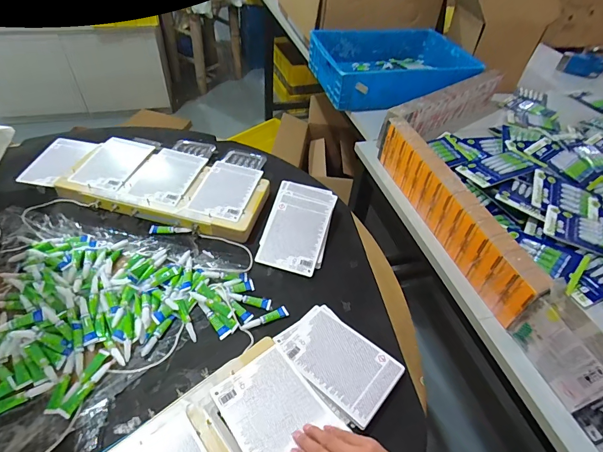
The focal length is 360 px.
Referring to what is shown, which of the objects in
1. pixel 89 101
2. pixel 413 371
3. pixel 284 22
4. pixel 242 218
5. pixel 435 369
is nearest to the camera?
pixel 413 371

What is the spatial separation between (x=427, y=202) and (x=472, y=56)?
2.450 ft

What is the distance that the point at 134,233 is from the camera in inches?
28.21

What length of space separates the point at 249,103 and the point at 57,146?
1.868 m

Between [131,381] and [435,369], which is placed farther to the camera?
[435,369]

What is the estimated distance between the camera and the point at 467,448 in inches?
47.68

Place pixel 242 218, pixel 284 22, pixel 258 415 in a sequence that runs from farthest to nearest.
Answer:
pixel 284 22 > pixel 242 218 > pixel 258 415

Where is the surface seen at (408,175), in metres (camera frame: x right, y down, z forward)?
(0.249, -0.118, 0.839)

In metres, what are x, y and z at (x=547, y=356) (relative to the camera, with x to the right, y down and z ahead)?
(0.379, 0.202, 0.558)

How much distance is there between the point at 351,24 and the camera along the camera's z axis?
1.286m

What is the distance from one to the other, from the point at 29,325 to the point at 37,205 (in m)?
0.310

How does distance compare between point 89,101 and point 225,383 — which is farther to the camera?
point 89,101

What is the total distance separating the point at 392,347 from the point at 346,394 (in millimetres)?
125

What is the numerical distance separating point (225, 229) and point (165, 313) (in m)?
0.199

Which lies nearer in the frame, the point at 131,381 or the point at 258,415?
the point at 258,415

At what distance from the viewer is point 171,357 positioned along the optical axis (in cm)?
55.9

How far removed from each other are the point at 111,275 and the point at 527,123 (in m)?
1.199

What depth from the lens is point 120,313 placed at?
0.568 metres

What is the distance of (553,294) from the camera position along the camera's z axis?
1.809ft

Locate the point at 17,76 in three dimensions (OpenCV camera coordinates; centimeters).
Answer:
(-167.9, -88.1, 210.4)

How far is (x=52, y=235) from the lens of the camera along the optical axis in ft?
2.297

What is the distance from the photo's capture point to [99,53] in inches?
83.80

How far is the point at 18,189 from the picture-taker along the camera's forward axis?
2.531 ft
